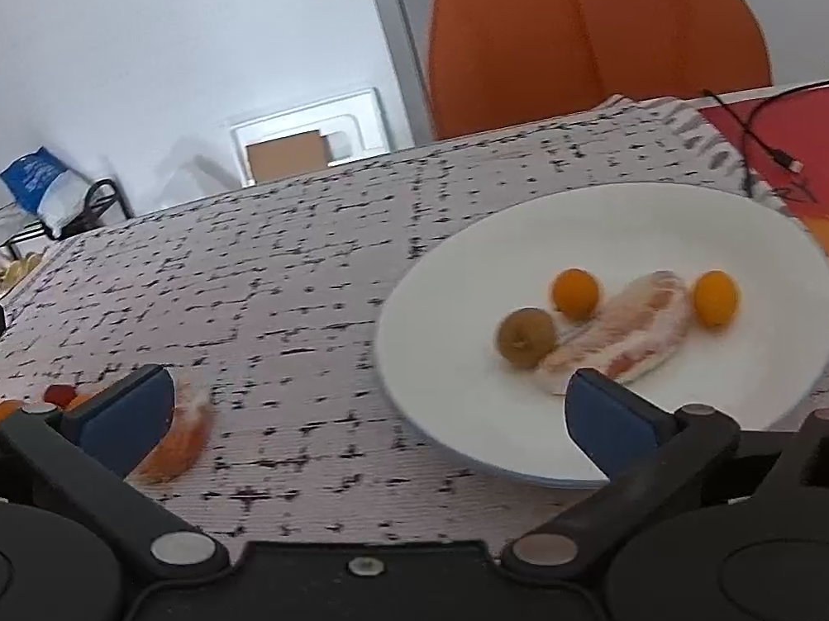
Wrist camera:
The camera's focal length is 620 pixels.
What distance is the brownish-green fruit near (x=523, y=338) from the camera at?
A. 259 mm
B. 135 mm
A. 259 mm
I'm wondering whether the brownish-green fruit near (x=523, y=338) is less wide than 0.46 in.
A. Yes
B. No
B. No
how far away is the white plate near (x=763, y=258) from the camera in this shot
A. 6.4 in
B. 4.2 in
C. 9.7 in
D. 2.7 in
C. 9.7 in
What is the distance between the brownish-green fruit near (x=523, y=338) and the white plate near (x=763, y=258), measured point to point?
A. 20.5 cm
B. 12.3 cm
B. 12.3 cm
